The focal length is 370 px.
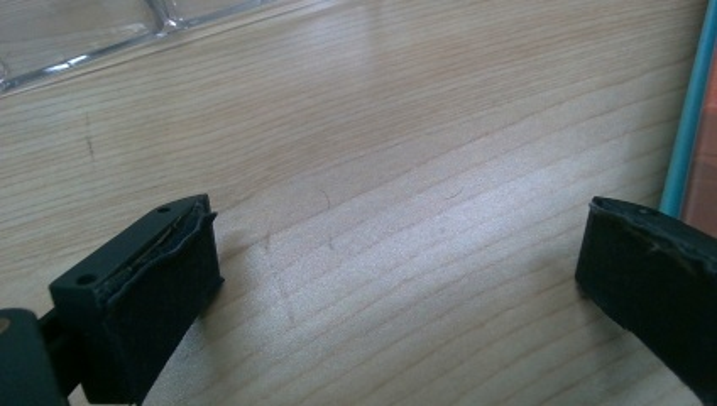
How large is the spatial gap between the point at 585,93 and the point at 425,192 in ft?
0.22

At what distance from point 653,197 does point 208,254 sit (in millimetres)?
121

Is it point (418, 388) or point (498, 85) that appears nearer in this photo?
point (418, 388)

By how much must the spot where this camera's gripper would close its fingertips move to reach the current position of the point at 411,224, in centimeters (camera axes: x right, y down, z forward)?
(0.5, -0.2, -1.1)

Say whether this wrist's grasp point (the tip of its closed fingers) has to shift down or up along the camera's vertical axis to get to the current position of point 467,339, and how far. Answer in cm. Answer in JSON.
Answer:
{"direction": "down", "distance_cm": 2.6}

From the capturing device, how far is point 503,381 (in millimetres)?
86

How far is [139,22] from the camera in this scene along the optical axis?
5.35 inches

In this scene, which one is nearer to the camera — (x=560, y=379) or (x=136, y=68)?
(x=560, y=379)

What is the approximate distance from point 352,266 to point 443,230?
1.06 inches

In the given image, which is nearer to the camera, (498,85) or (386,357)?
(386,357)

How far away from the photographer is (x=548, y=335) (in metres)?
0.09

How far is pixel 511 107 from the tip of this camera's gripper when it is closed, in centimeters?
5.6

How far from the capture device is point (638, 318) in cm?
7.1

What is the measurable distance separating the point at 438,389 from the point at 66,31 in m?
0.17

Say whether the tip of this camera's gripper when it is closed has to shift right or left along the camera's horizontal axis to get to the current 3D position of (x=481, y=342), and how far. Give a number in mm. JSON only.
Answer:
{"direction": "right", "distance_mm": 20}

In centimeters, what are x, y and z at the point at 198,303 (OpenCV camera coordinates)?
(-3.4, 2.2, 7.8)

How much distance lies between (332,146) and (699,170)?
92 mm

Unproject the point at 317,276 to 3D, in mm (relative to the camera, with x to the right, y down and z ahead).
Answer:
(-11, 19, 96)

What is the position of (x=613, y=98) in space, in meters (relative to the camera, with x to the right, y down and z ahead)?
(0.084, -0.034, 0.120)

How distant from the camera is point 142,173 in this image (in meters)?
0.11

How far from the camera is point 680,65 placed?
0.412 feet

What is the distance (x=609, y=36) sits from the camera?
13.2 centimetres

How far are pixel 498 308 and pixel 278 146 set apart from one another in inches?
3.04

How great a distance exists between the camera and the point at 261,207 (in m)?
0.10

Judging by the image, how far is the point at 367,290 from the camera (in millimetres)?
95
